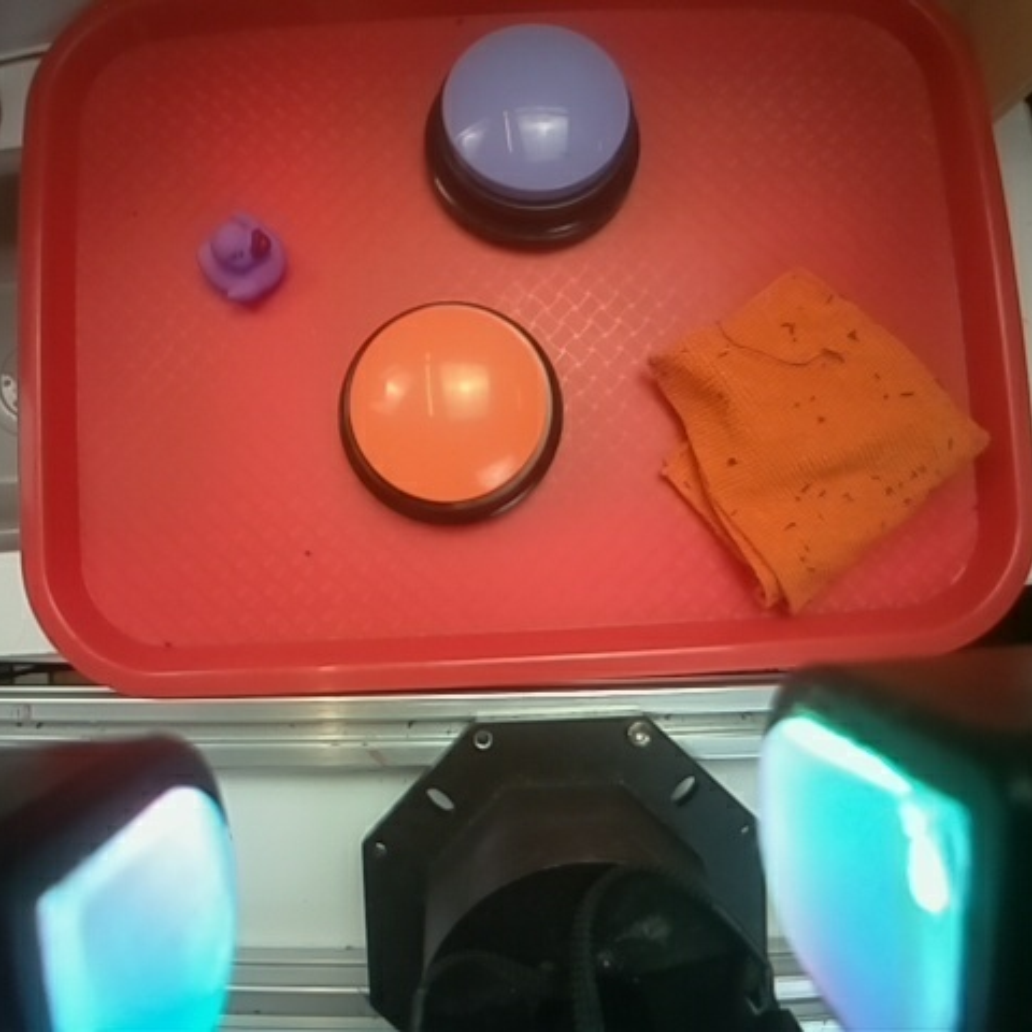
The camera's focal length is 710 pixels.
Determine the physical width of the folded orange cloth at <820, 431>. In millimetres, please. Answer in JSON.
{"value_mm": 103}

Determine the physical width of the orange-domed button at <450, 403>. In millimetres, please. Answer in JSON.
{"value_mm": 81}

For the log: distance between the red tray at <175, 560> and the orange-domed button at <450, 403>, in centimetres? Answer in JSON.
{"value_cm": 13.0}

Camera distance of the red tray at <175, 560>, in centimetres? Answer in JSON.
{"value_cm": 28.4}

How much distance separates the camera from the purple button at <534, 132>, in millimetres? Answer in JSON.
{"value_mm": 260}

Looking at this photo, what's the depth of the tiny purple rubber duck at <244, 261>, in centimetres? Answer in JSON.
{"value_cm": 27.1}

